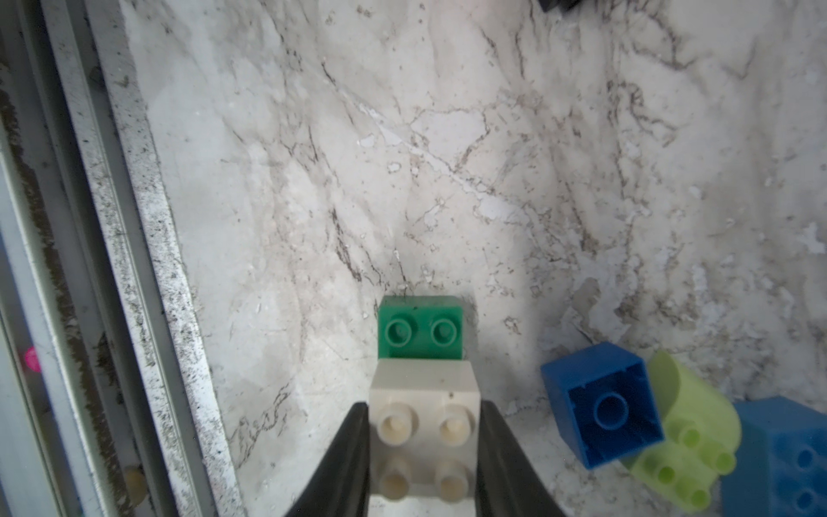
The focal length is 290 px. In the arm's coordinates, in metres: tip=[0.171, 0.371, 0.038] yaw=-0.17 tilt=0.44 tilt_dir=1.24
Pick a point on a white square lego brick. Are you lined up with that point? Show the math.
White square lego brick: at (423, 399)
Spot straight below the gripper: (417, 422)
Offset right in the picture ≈ 0.001 m
Offset up in the picture ≈ 0.014 m
Picture right, in the arm's axes = (cos(yaw), sin(yaw)) = (cos(-0.17), sin(-0.17)) = (0.986, -0.169)
Picture up, in the arm's axes = (-sin(yaw), cos(yaw)) = (0.169, 0.986)
Move = offset right · picture right + offset up · picture up = 0.001 · (0.986, -0.169) + 0.014 · (0.169, 0.986) = (0.003, 0.014) m
Goal = tip + move = (0.171, 0.371) + (0.003, 0.014) = (0.174, 0.385) m
Distance to move = √(0.003² + 0.014²) = 0.014 m
Lined up (within 0.02 m)? 0.014 < 0.02, so yes
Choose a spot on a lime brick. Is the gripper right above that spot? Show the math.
Lime brick: at (682, 465)
Spot straight below the gripper: (417, 422)
Offset right in the picture ≈ 0.103 m
Offset up in the picture ≈ -0.024 m
Picture right, in the arm's axes = (cos(yaw), sin(yaw)) = (cos(-0.17), sin(-0.17)) = (0.986, -0.169)
Picture up, in the arm's axes = (-sin(yaw), cos(yaw)) = (0.169, 0.986)
Move = offset right · picture right + offset up · picture up = 0.103 · (0.986, -0.169) + (-0.024) · (0.169, 0.986) = (0.098, -0.041) m
Goal = tip + move = (0.171, 0.371) + (0.098, -0.041) = (0.269, 0.330) m
Distance to move = √(0.098² + (-0.041)²) = 0.106 m
Lined up (within 0.02 m)? 0.106 ≥ 0.02, so no
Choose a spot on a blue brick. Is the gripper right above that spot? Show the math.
Blue brick: at (598, 388)
Spot straight below the gripper: (417, 422)
Offset right in the picture ≈ 0.071 m
Offset up in the picture ≈ 0.003 m
Picture right, in the arm's axes = (cos(yaw), sin(yaw)) = (cos(-0.17), sin(-0.17)) = (0.986, -0.169)
Picture up, in the arm's axes = (-sin(yaw), cos(yaw)) = (0.169, 0.986)
Move = offset right · picture right + offset up · picture up = 0.071 · (0.986, -0.169) + 0.003 · (0.169, 0.986) = (0.071, -0.009) m
Goal = tip + move = (0.171, 0.371) + (0.071, -0.009) = (0.242, 0.362) m
Distance to move = √(0.071² + (-0.009)²) = 0.072 m
Lined up (within 0.02 m)? 0.072 ≥ 0.02, so no
